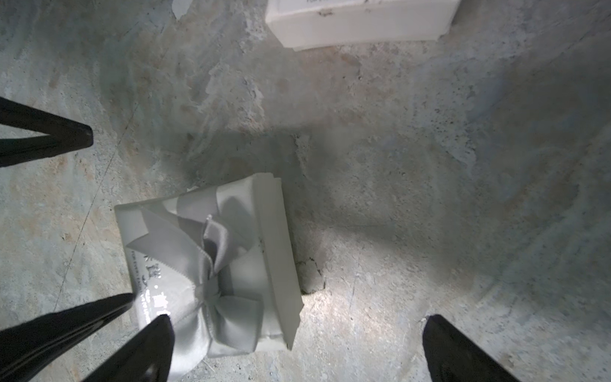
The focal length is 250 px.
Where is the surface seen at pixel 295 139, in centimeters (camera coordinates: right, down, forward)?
(-0.6, -2.8, 14.5)

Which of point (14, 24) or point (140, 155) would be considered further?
point (14, 24)

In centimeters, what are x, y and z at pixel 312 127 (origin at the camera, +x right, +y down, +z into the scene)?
(0.4, -3.4, 14.1)

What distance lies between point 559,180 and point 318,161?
0.11 metres

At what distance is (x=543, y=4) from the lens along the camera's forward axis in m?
0.11

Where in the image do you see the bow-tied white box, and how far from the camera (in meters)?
(209, 252), 0.106 meters

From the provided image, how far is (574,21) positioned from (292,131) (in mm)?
129

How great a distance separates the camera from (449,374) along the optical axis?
0.276 ft

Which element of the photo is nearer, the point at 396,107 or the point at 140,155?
the point at 396,107

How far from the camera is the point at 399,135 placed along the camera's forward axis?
0.13 meters

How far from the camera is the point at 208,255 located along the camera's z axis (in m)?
0.10

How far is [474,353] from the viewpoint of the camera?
7.7 centimetres

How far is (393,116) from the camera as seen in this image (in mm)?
130

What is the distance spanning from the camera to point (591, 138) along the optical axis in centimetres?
11.0

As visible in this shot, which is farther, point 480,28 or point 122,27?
point 122,27

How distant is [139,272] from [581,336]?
0.662 ft

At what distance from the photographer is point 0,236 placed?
9.29 inches

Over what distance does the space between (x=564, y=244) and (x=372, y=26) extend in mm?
122
